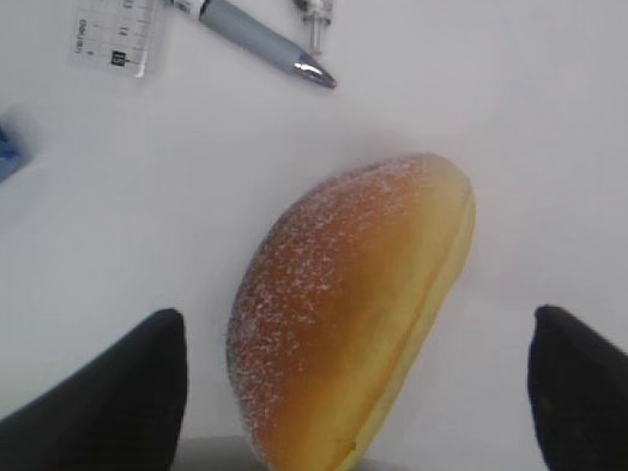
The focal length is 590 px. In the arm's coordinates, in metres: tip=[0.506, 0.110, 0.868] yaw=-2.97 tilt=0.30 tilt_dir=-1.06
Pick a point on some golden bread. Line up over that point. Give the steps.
Golden bread: pixel (348, 309)
Going straight down, the gripper lands at: (372, 291)
Offset right in the image ~ -0.007 m
Offset up in the image ~ -0.006 m
Image right, in the arm's axes = (cos(yaw), sin(yaw)) = (cos(-2.97), sin(-2.97)) = (-0.985, -0.171)
Image up, in the arm's axes = (-sin(yaw), cos(yaw)) = (0.171, -0.985)
Move = offset right * image right + offset up * image up = -0.007 * (-0.985, -0.171) + (-0.006) * (0.171, -0.985) = (0.006, 0.007) m
New position = tip + move = (0.506, 0.110) + (0.006, 0.007) = (0.512, 0.117) m
Distance to move = sqrt(0.006**2 + 0.007**2) = 0.009 m
Already lined up (within 0.02 m)? 0.009 < 0.02, so yes
